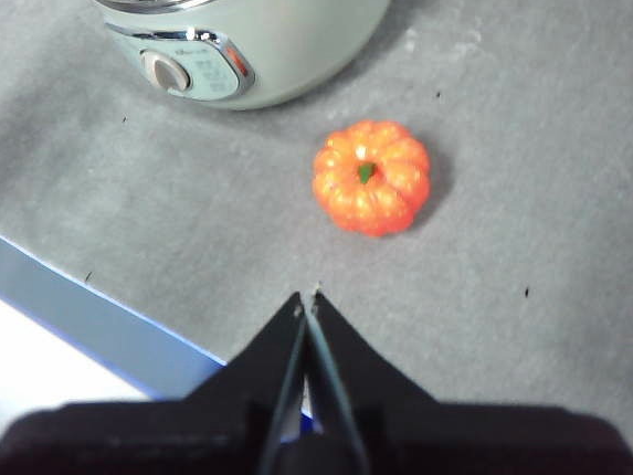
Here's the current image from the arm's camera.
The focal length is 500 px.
Input: find the forward offset of the orange pumpkin from the fingertips along the approach axis
Tell me briefly.
Output: That'd be 19 cm.
Input: Tell me if the orange pumpkin is further right than the fingers.
Output: yes
